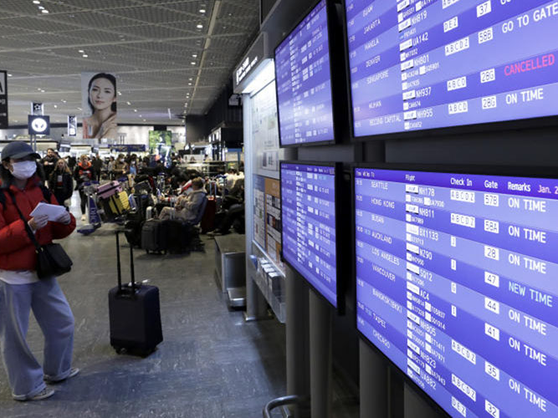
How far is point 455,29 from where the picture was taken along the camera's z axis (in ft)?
3.48

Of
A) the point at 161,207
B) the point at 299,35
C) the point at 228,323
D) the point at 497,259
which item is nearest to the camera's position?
the point at 497,259

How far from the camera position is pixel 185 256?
870 centimetres

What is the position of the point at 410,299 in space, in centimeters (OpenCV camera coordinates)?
(34, 23, 129)

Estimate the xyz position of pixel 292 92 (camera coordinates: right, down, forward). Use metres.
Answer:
(0.07, -0.58, 2.51)

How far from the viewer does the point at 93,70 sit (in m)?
14.5

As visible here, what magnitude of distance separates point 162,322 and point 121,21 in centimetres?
637

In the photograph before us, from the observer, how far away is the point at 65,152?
34.9m

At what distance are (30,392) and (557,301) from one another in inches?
147

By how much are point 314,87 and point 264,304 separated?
3.51 m

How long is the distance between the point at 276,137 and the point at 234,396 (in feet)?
6.40

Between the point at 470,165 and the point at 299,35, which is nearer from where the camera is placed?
the point at 470,165

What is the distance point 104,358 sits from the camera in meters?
4.35

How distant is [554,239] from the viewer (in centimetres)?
80

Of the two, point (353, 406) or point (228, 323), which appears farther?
point (228, 323)

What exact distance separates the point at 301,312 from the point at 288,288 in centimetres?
16

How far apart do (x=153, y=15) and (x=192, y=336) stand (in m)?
6.31

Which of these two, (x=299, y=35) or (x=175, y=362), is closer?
(x=299, y=35)

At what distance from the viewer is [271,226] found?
13.2 ft

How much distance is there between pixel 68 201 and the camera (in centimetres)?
1760

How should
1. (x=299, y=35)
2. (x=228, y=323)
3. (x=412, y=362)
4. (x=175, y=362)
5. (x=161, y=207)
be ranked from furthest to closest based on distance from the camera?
(x=161, y=207) → (x=228, y=323) → (x=175, y=362) → (x=299, y=35) → (x=412, y=362)

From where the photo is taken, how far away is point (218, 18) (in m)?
9.19

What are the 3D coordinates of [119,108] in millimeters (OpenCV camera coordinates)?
(-7956, -5024, 25252)
